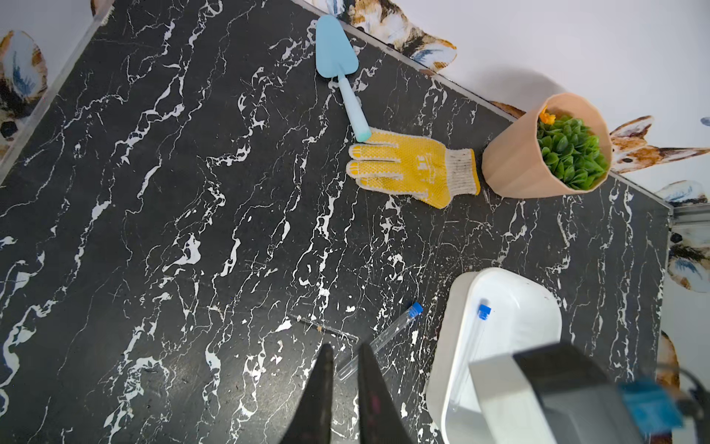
If the light-blue trowel should be pushed away from the potted plant, do the fingers go on its left or right side in the camera image?
Answer: right
Picture a shutter sliding down over the image from the top. Which gets covered first: the light-blue trowel or the potted plant?
Answer: the light-blue trowel
Stitching this image onto the right end of a panorama, would the potted plant sit nearer the stitch line than the far edge?
Answer: no
With a dark bar growing down from the image's top, would the light-blue trowel stay uncovered longer than the potted plant?
Answer: no
